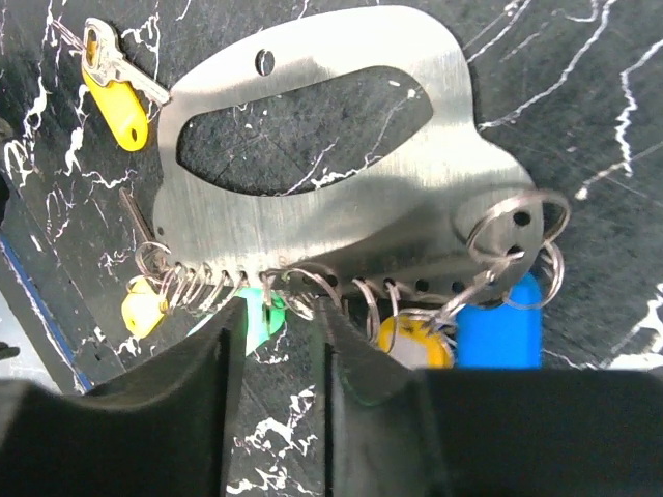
Input: From this vantage point, how far off is the spot at pixel 625,197?
a: 20 cm
b: 10 cm
c: 81 cm
d: 41 cm
Output: b
Input: From this vantage point, how far off is the spot at pixel 611,104?
a: 10 cm
b: 16 cm
Output: a
Input: From this vantage point, how far off is the spot at pixel 29,270?
a: 11 cm
b: 53 cm
c: 31 cm
d: 18 cm
Output: c
Input: From this vantage point, how far off is the spot at pixel 432,32?
a: 11 cm
b: 22 cm
c: 16 cm
d: 32 cm
Output: a
Input: From this vantage point, how far off is the spot at pixel 441,294?
a: 13 cm
b: 19 cm
c: 27 cm
Output: a
Input: From this vantage point, how far off is the spot at pixel 255,412?
a: 82 cm
b: 164 cm
c: 41 cm
d: 20 cm
Output: d
